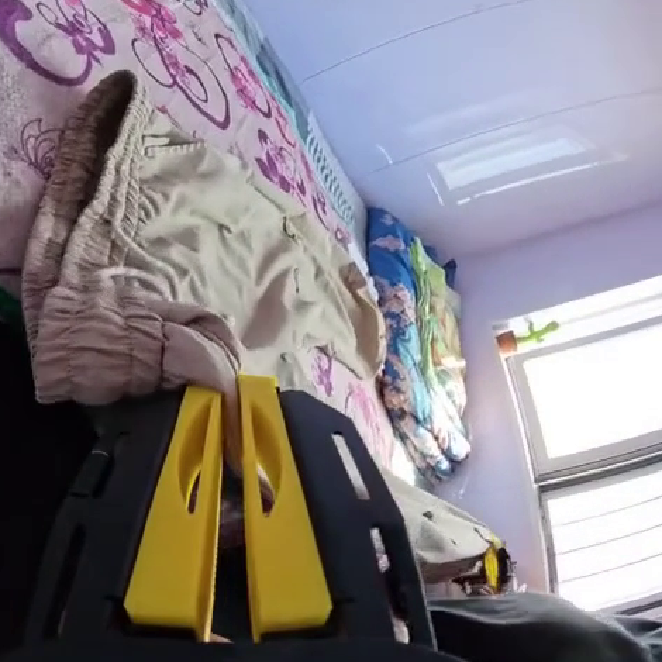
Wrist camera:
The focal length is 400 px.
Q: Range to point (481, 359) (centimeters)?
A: 263.3
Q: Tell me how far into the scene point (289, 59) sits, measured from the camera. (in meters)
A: 1.973
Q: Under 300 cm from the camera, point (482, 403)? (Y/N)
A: Y
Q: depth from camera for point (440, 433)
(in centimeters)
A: 184.9
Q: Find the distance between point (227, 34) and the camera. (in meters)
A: 1.165
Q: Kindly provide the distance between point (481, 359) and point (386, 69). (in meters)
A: 1.881
